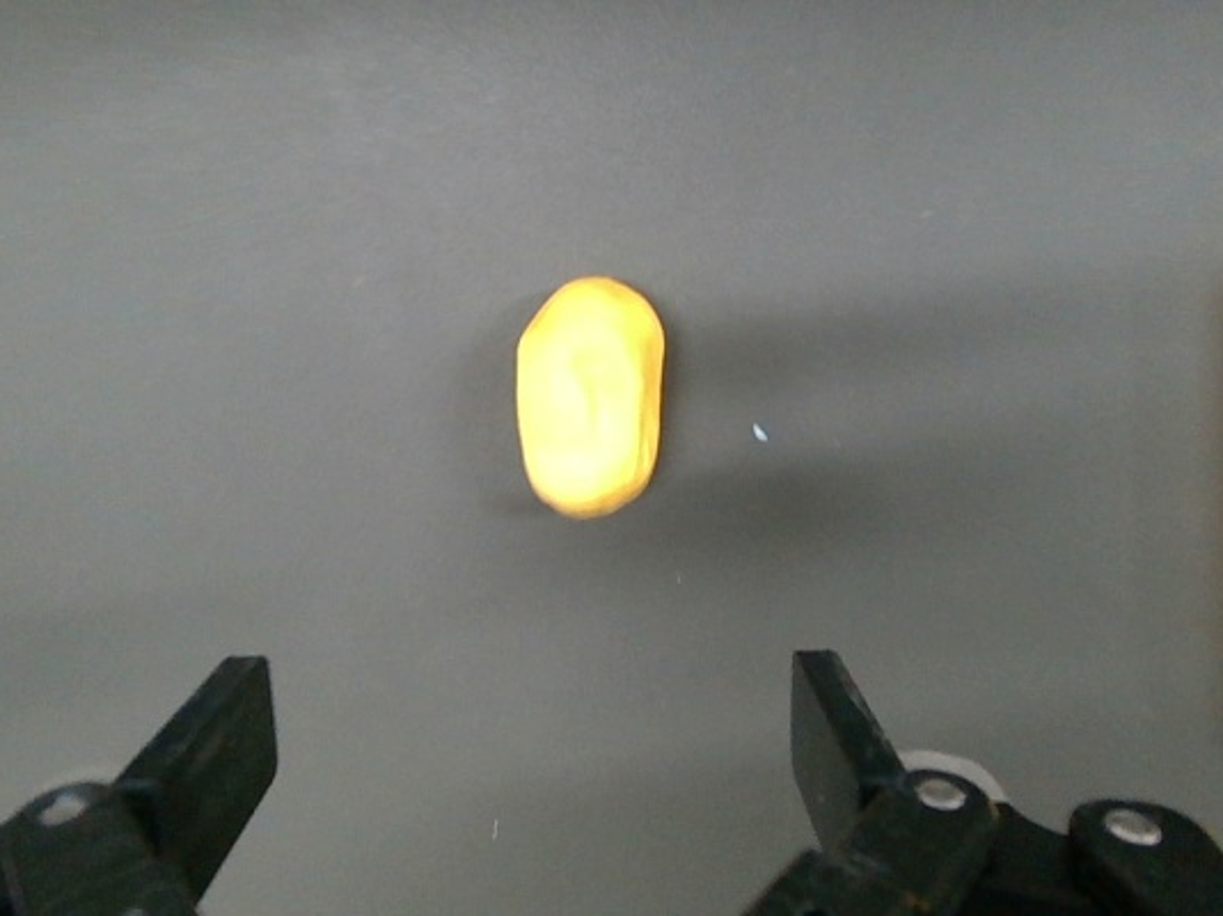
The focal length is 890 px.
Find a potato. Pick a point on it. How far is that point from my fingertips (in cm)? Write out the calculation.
Where the fingertips would meet: at (535, 711), depth ≈ 16.4 cm
Potato: at (589, 397), depth ≈ 33.2 cm
Forward = object depth - fingertip depth = 33.2 - 16.4 = 16.8 cm
Right of the fingertips ≈ 1.0 cm
Down from the fingertips ≈ -5.4 cm
Straight-line distance = √(forward² + right² + down²) = √(16.8² + 1.0² + (-5.4)²) = 17.7 cm
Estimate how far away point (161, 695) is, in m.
0.41
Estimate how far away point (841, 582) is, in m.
0.40
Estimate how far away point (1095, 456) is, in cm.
39.0
